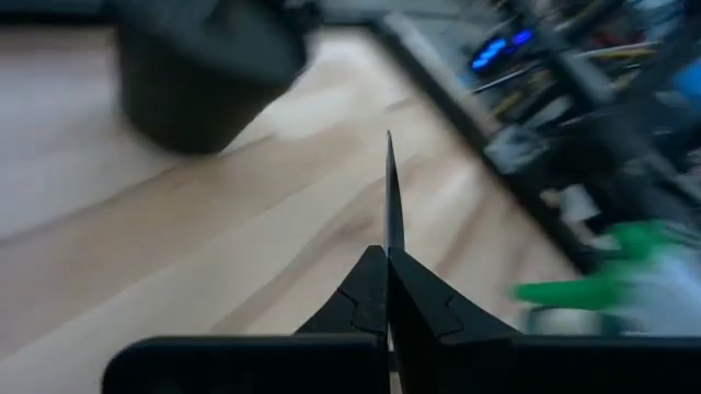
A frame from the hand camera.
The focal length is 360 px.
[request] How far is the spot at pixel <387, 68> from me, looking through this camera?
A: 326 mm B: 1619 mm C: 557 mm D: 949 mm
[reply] C: 557 mm
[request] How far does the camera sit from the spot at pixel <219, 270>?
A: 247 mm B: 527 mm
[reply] A: 247 mm
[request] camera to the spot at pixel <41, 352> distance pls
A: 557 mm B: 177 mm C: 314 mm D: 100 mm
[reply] B: 177 mm
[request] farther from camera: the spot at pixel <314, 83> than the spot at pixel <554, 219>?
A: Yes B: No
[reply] B: No
